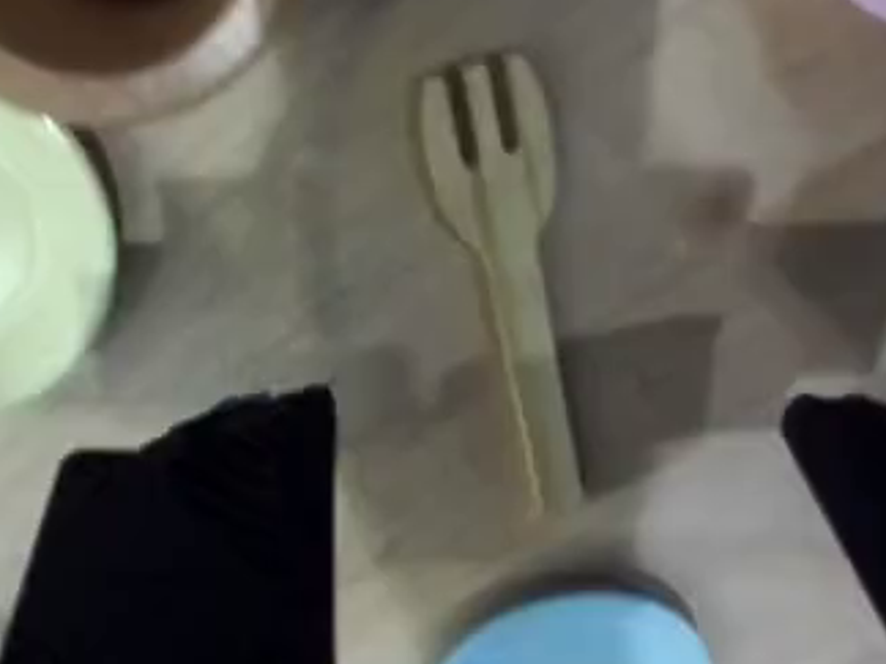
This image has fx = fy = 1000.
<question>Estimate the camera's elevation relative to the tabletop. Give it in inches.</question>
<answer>about 7.7 in</answer>
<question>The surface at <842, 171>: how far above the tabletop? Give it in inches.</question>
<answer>about 0.0 in</answer>
